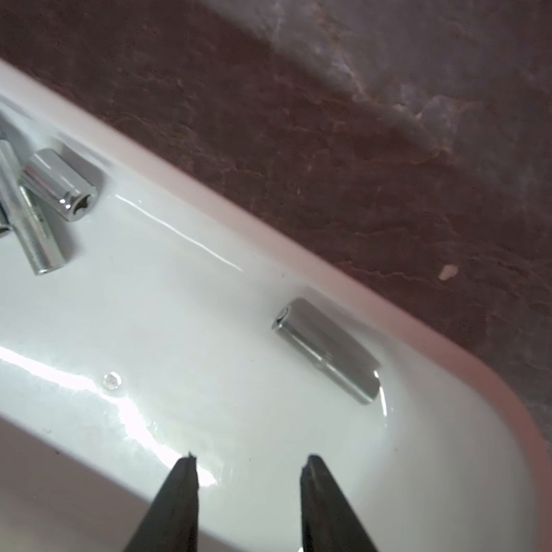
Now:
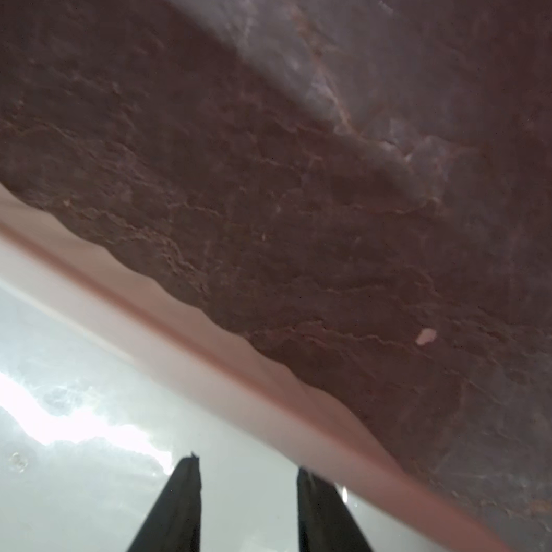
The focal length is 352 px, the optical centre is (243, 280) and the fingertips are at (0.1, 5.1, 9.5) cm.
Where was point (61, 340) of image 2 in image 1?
[143, 282]
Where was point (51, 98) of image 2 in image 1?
[133, 96]
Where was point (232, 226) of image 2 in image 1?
[272, 184]
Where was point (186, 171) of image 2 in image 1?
[234, 142]
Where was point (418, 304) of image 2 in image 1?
[438, 243]
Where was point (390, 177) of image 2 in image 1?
[404, 133]
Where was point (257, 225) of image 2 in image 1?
[292, 181]
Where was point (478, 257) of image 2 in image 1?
[491, 198]
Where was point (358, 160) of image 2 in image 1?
[375, 122]
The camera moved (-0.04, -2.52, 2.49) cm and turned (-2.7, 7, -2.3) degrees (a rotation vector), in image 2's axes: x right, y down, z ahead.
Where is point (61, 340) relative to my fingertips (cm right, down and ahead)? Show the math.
In image 1: (143, 282)
Lens distortion: small
With the camera's turn undone = (143, 282) rotated by (2.7, -7, 2.3) degrees = (95, 260)
Parallax in y = 260 - 340 = -80 px
Pixels from centre = 260 - 280 = -20 px
Depth = (focal length * move down - pixels from centre * move ahead) / parallax = (352 * (-2.52) - (-20) * 2.49) / (-80) = (-887.04 - (-49.8)) / (-80) = -837.24 / (-80) = 10.5 cm
Right of the camera = (x - centre x) * depth / focal length = (61 - 243) * 10.5 / 352 = -5.4 cm
Down from the camera = (y - centre y) * depth / focal length = (340 - 280) * 10.5 / 352 = 1.8 cm
Offset = (right, down, depth) - fingertips = (-5.4, 1.8, 10.5) - (0.1, 5.1, 9.5) = (-5.5, -3.3, 1.0) cm
Would the fingertips close on that exact spot? no
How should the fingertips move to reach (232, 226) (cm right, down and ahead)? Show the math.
In image 1: (272, 184)
Lens distortion: small, but non-square pixels can throw off triangulation
Depth ≈ 11.0 cm
Right of the camera = (x - centre x) * depth / focal length = (232 - 243) * 11.0 / 352 = -0.3 cm
Down from the camera = (y - centre y) * depth / focal length = (226 - 280) * 11.0 / 352 = -1.7 cm
Offset = (right, down, depth) - fingertips = (-0.3, -1.7, 11.0) - (0.1, 5.1, 9.5) = (-0.4, -6.8, 1.5) cm
Would the fingertips close on that exact spot? no
